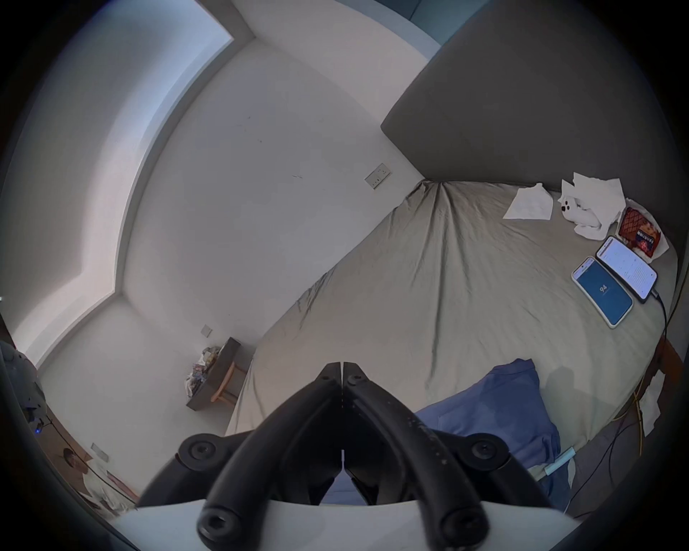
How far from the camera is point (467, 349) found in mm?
360

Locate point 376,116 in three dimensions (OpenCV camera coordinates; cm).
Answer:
(21.3, -106.7, 107.8)

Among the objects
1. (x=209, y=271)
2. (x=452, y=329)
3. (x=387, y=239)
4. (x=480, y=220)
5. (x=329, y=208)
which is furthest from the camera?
(x=209, y=271)

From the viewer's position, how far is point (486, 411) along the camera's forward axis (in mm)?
221

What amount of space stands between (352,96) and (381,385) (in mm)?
1609

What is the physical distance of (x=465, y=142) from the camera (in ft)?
1.830

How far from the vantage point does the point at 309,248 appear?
58.68 inches

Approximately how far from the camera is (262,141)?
3.775ft

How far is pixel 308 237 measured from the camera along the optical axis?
4.778ft

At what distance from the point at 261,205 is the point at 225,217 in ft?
1.043

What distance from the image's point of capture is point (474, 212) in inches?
24.42

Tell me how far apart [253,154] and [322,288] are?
108.5 centimetres

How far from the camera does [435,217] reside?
830 millimetres

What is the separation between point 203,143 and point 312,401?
1.831 metres

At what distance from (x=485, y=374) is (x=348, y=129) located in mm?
1470

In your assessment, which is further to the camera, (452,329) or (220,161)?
(220,161)

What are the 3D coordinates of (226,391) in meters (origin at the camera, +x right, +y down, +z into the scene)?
(-1.124, 1.105, 1.527)

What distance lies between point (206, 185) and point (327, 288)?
1233mm

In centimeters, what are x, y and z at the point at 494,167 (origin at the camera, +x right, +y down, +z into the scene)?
(53.3, -38.5, 52.7)

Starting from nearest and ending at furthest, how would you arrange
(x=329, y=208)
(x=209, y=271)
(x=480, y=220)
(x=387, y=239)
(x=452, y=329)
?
(x=452, y=329) < (x=480, y=220) < (x=387, y=239) < (x=329, y=208) < (x=209, y=271)

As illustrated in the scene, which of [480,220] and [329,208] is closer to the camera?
[480,220]

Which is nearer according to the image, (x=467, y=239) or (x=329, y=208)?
(x=467, y=239)

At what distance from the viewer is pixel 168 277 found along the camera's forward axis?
5.015ft
